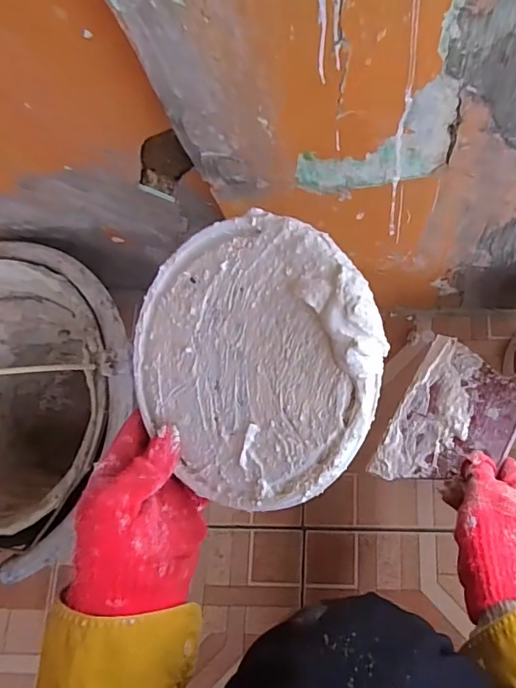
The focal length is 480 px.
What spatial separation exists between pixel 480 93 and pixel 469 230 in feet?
0.550

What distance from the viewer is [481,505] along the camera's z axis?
0.360 m

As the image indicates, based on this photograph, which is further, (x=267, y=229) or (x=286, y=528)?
(x=286, y=528)

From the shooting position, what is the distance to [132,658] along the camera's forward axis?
0.296 metres

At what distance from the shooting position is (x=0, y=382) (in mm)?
663

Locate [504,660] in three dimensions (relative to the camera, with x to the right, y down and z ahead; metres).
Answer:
(0.169, 0.217, 0.297)

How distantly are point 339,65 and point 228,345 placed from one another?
17.1cm

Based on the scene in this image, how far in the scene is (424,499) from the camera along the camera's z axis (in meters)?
0.552

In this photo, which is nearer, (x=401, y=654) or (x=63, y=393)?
(x=401, y=654)

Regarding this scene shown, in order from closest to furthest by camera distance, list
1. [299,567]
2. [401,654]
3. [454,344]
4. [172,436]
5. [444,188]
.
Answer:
[401,654] → [172,436] → [444,188] → [454,344] → [299,567]

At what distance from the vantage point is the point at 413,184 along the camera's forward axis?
367mm

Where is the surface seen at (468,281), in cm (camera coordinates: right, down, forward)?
(24.5, -7.2, 52.4)

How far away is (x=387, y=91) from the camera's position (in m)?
0.282

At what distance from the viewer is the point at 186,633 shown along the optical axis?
0.316 metres

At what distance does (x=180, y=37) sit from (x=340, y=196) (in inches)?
6.51

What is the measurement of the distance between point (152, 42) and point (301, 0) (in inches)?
3.36

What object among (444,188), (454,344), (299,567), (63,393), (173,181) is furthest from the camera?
(63,393)

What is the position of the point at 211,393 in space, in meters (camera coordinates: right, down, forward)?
(-0.025, 0.031, 0.310)

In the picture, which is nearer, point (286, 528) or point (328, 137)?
point (328, 137)

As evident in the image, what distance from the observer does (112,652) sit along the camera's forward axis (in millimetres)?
295

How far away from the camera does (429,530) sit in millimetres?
542

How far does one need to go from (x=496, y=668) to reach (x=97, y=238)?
0.543 m

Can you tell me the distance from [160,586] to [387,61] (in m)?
0.335
